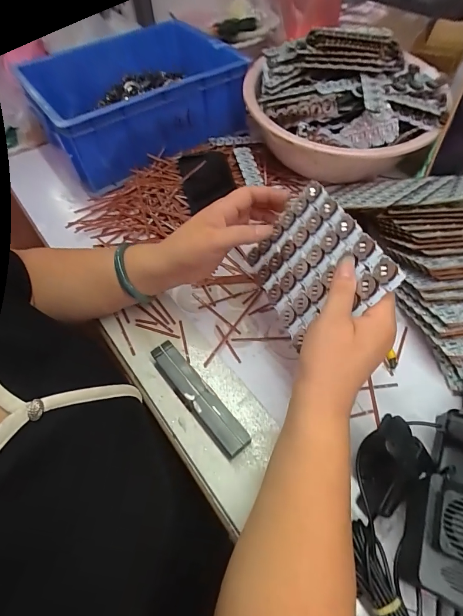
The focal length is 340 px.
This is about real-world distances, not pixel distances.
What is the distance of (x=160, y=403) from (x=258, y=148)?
19.47 inches

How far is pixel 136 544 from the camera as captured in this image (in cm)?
26.2

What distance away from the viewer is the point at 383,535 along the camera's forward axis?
30.0 centimetres

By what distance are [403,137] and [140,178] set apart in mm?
411

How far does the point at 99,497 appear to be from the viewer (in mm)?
261

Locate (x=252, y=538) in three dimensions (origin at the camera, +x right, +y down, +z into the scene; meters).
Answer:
(0.016, 0.167, 0.248)

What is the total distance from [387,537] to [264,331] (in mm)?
235

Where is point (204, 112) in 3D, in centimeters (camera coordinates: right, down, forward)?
(-5.1, -36.4, 63.6)

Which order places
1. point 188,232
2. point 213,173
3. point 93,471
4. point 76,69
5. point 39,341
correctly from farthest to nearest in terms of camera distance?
point 76,69 → point 213,173 → point 39,341 → point 188,232 → point 93,471

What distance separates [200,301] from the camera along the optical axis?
454mm

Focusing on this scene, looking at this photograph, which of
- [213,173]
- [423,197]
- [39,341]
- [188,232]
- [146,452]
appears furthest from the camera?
[213,173]

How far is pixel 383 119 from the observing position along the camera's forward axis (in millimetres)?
470

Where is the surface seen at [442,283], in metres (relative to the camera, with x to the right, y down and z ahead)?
(0.239, -0.028, 0.387)

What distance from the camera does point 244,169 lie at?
0.59m

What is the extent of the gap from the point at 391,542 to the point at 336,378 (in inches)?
6.98

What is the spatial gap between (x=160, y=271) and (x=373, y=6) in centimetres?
136.5

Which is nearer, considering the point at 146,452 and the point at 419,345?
the point at 146,452

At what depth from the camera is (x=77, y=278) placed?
39.1 centimetres

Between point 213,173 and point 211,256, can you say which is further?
point 213,173

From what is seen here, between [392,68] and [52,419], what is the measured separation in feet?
2.11

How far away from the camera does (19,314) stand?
388 mm

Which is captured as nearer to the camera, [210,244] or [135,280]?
[210,244]

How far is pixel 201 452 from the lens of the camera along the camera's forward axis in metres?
0.34
